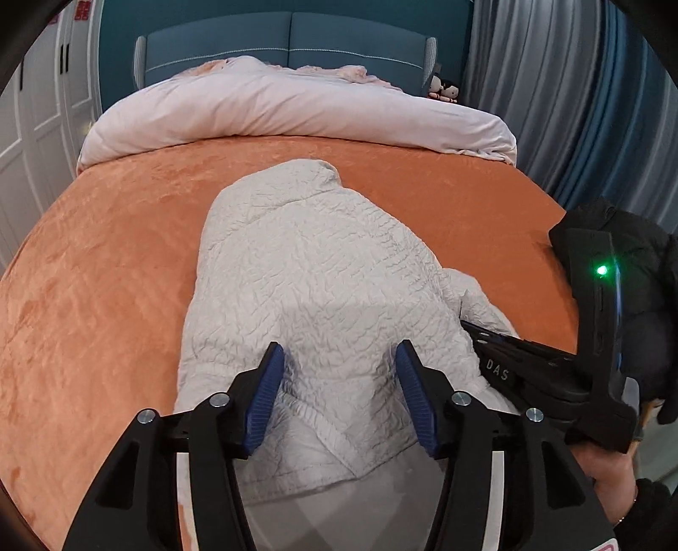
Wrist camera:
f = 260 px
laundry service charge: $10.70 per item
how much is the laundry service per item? it's $10.70 per item.
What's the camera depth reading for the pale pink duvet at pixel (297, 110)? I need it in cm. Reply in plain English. The z-distance from the camera to the pale pink duvet at pixel (297, 110) is 58 cm.
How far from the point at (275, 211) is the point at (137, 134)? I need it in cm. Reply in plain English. Taking depth into account, the point at (137, 134) and the point at (275, 211) are 76 cm apart.
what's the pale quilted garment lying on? it's lying on the orange bed cover.
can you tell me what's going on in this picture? a bedroom seen from a gripper camera, with a pale quilted garment laid out on an orange-covered bed, a rolled-back duvet by the blue headboard, and a hand holding another black gripper on the right.
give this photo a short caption pale quilted garment on an orange bed
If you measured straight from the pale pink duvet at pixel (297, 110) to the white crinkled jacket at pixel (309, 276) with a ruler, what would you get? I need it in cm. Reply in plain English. The estimated distance from the white crinkled jacket at pixel (309, 276) to the pale pink duvet at pixel (297, 110) is 64 cm.
